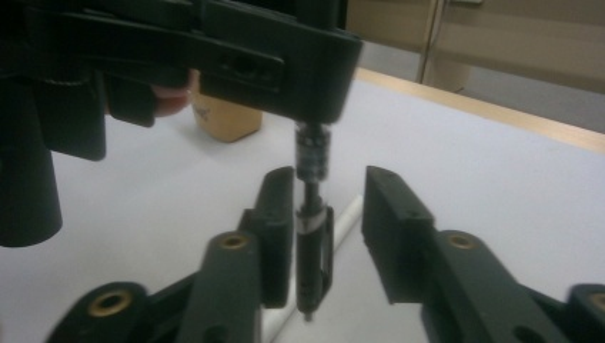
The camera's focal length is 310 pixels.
The range from the camera to the pen at column 311, row 242 is 4.0 inches.
From where the picture was taken, the point at column 93, row 215 is about 10.1 inches away.
Measured in 3D, the distance from the pen at column 311, row 242 to the point at column 248, row 96 is 2.0 inches.
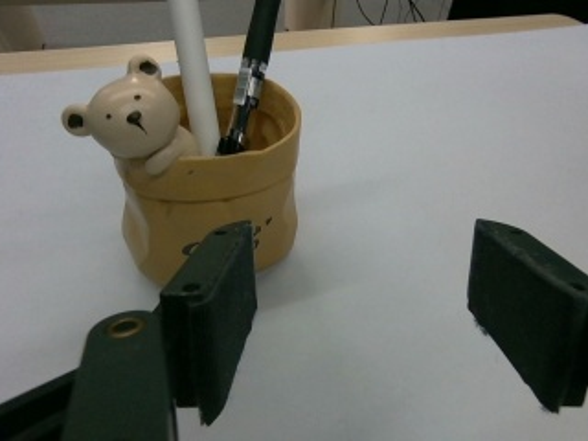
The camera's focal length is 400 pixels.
The range from the camera to the white pen at column 193, row 74 is 6.9 inches.
From where the picture was taken, the point at column 395, row 267 is about 8.3 inches away.
Measured in 3D, the distance from the white pen at column 193, row 74 to the point at column 432, row 92 is 9.9 inches.
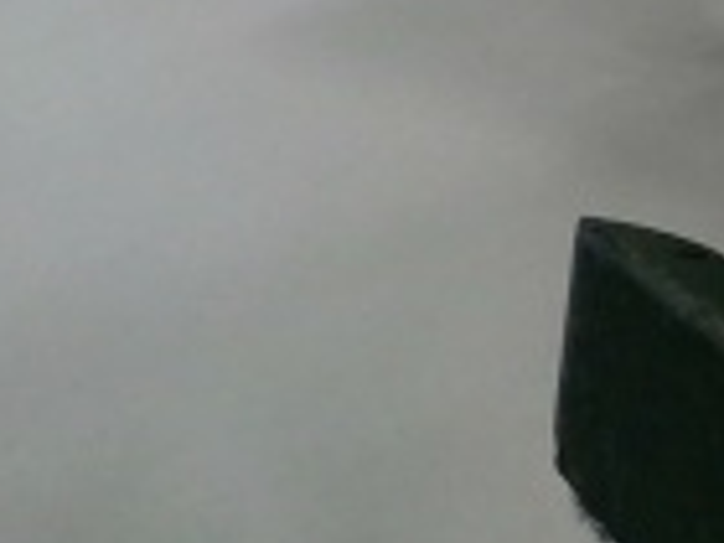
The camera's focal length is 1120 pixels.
The range from the camera to the point at column 421, row 7 is 9.6 inches.
From where the picture was taken, the point at column 287, row 142 is about 8.2 inches away.
Measured in 3D, the distance from the point at column 421, row 7 to the point at column 287, row 142 is 2.2 inches.
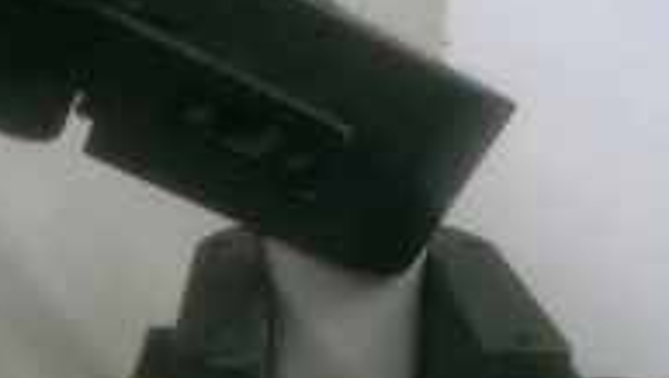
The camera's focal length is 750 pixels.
The range from the camera to the point at column 369, row 341 is 3.4 inches.
From where the picture was taken, the point at column 348, row 258 is about 3.0 inches away.
Measured in 3D, the distance from the point at column 369, row 341 to the point at column 195, row 320 is 0.8 inches.
